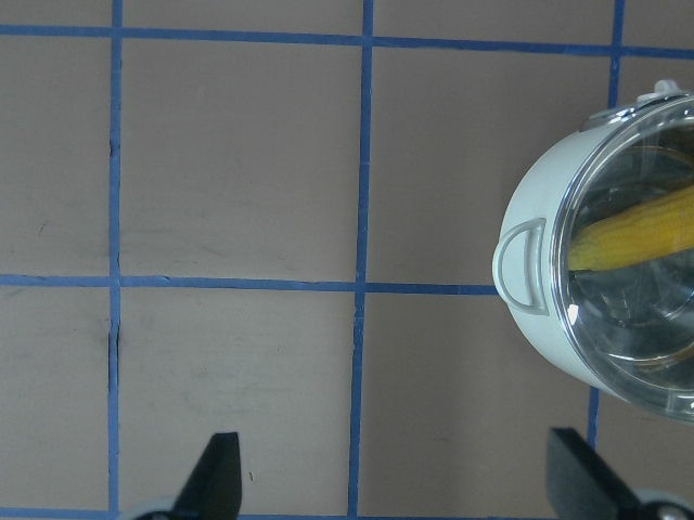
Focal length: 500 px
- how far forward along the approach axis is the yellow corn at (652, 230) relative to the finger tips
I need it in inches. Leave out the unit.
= 9.8
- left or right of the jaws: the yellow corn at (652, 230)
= right
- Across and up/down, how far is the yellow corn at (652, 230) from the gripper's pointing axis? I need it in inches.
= right: 9.1, up: 2.2
